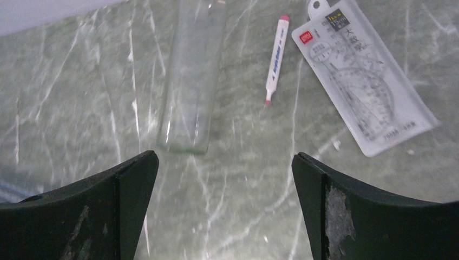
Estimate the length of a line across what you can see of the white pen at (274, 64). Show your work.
Actual size ≈ 11.3 cm
Edge pixels: (267, 104), (285, 15)
Apparent size = sqrt((285 - 267)^2 + (104 - 15)^2) = 91 px
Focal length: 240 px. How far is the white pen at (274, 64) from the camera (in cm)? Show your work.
Distance = focal length * actual size / apparent size = 240 * 11.3 / 91 = 29.8 cm
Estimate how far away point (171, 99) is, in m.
0.324
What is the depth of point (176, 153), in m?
0.317
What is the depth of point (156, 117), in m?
0.327
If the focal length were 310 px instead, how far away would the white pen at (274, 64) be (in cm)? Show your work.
Distance = focal length * actual size / apparent size = 310 * 11.3 / 91 = 38.5 cm
